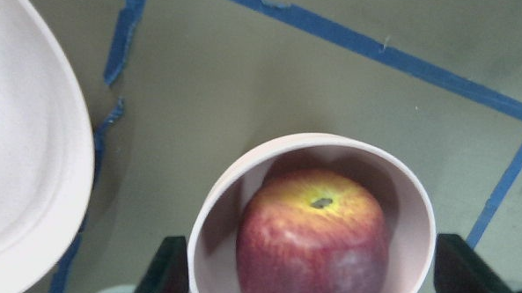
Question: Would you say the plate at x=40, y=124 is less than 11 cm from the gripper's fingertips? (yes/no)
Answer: no

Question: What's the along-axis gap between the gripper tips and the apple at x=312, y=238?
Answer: 0.7 in

